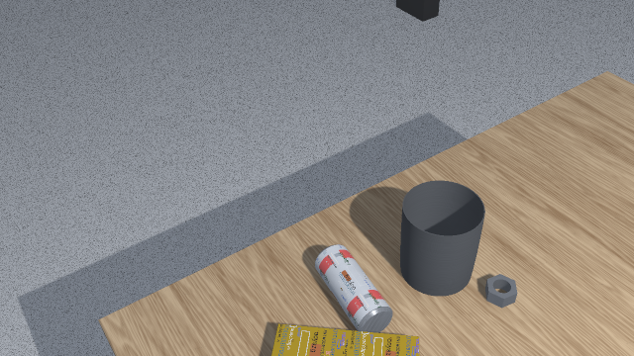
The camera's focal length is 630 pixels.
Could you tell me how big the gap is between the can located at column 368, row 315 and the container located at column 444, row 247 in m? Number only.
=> 0.057
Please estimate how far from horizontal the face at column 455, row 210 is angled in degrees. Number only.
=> 89
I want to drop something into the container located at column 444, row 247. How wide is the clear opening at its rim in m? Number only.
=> 0.107
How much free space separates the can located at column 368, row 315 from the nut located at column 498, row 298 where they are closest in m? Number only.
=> 0.141
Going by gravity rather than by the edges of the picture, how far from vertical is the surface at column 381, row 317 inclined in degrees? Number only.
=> 0
